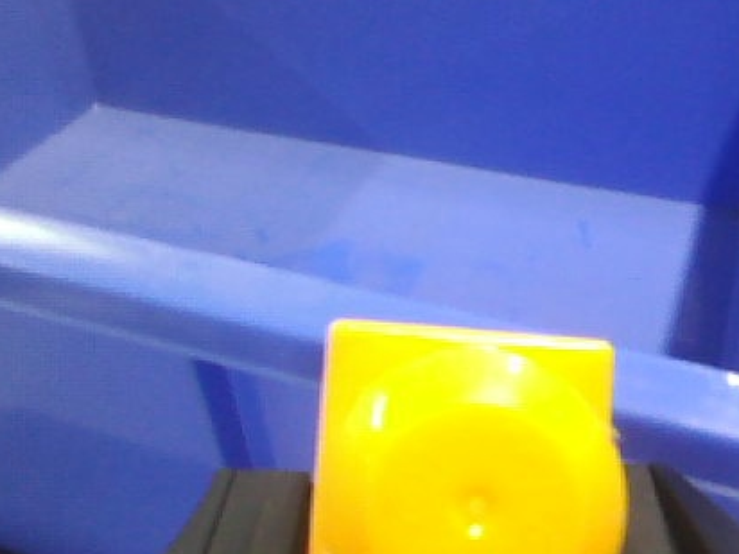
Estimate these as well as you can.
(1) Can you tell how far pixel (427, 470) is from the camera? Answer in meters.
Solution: 0.079 meters.
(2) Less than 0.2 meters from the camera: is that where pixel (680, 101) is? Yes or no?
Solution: No.
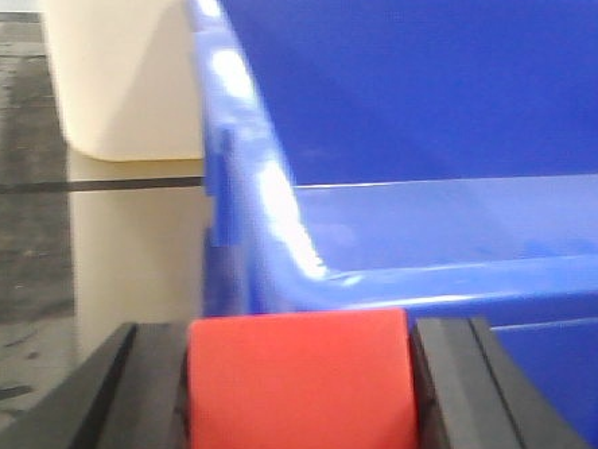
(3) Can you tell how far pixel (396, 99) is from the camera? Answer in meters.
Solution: 0.533 meters.
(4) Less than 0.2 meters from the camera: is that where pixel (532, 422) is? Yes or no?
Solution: Yes.
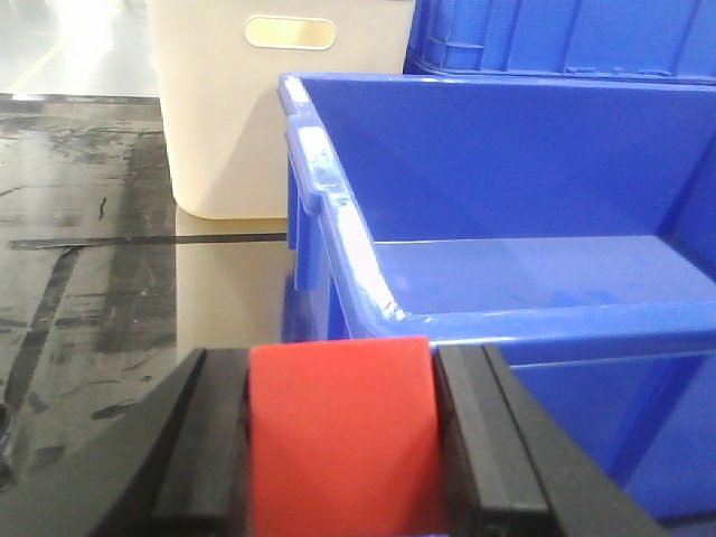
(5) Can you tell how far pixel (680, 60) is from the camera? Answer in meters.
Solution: 0.598 meters.
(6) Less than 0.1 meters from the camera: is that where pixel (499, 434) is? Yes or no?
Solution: Yes.
